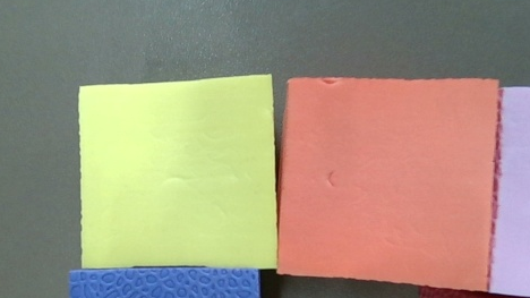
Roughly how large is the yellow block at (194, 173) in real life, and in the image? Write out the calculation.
Real size ≈ 6.1 cm
Endpoints: (82, 176), (275, 171)
Size in the image = √((275 - 82)² + (176 - 171)²) = 193 px
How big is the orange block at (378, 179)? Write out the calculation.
Real size ≈ 6.0 cm
Endpoints: (280, 174), (492, 185)
Size in the image = √((492 - 280)² + (185 - 174)²) = 212 px
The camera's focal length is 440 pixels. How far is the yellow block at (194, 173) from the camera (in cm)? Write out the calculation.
Depth = focal length × real size / size in the image = 440 × 6.1 / 193 = 13.9 cm
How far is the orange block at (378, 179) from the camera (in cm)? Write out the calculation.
Depth = focal length × real size / size in the image = 440 × 6.0 / 212 = 12.5 cm
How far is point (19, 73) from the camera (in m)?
0.210
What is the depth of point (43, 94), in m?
0.209
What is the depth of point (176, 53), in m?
0.199
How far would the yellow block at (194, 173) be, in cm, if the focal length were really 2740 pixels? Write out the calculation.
Depth = focal length × real size / size in the image = 2740 × 6.1 / 193 = 86.6 cm
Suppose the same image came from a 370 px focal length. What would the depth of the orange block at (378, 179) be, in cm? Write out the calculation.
Depth = focal length × real size / size in the image = 370 × 6.0 / 212 = 10.5 cm
